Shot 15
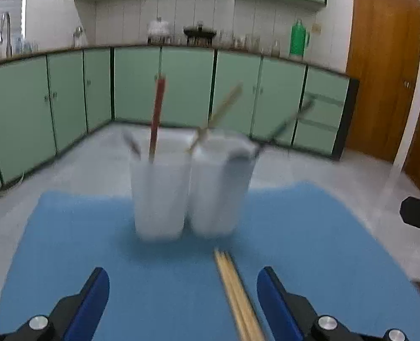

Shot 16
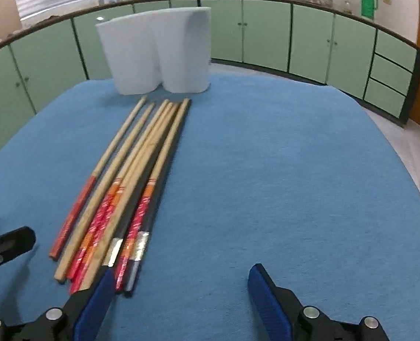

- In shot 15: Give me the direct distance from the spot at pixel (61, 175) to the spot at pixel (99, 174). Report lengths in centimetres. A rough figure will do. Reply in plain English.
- approx 26cm
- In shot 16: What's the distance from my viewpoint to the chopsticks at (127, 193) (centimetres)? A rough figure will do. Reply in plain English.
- Approximately 16cm.
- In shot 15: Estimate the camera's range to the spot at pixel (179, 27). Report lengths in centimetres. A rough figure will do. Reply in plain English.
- The depth is 240cm.
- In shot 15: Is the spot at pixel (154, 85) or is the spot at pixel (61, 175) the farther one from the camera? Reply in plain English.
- That would be the spot at pixel (154, 85).
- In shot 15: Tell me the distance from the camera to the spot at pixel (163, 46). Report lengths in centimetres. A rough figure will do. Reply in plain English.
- Estimated at 201cm.
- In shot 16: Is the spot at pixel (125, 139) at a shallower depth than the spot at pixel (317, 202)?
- No
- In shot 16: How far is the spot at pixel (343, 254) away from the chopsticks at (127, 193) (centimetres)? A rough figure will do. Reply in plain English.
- Roughly 16cm in a straight line.
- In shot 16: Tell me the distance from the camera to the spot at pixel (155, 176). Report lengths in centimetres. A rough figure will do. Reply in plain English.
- Looks like 17cm.
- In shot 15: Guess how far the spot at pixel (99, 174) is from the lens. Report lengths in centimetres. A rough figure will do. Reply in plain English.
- Maybe 147cm.
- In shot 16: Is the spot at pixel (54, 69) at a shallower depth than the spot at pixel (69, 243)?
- No
